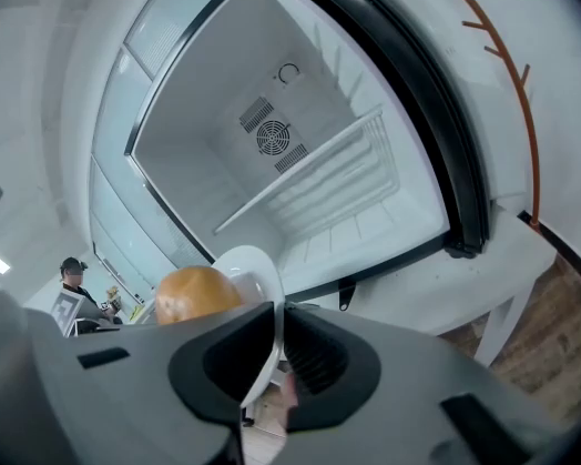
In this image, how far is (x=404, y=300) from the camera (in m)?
0.213

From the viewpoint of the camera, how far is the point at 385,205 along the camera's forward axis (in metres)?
0.314

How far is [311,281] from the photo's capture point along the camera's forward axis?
0.299 metres

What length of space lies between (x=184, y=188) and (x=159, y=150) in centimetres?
10.4

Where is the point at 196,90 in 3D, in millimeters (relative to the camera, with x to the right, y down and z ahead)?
(-163, -252, 210)

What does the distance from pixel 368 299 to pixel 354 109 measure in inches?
13.32

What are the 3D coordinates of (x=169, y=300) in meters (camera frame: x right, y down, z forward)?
(-0.097, 0.057, 0.111)

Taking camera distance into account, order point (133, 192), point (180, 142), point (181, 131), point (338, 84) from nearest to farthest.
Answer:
point (338, 84) → point (181, 131) → point (180, 142) → point (133, 192)

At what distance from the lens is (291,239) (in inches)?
19.21

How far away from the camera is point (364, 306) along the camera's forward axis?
0.248 meters

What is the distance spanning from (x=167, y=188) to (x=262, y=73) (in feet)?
1.071

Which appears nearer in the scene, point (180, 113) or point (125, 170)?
point (180, 113)

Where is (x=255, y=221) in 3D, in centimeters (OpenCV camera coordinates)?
(-9.4, -3.0, 44.4)

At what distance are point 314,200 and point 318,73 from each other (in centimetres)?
29.1

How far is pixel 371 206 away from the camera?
0.341m

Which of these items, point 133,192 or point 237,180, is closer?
point 237,180

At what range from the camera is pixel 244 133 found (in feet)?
1.200

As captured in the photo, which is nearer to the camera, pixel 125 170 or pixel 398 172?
pixel 398 172

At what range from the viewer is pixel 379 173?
35.3 cm

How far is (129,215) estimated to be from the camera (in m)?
1.150

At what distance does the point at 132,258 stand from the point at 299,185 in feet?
7.782

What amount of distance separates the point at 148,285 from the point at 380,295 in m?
2.830

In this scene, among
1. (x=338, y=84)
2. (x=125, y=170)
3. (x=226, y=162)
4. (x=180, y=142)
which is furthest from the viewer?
(x=125, y=170)
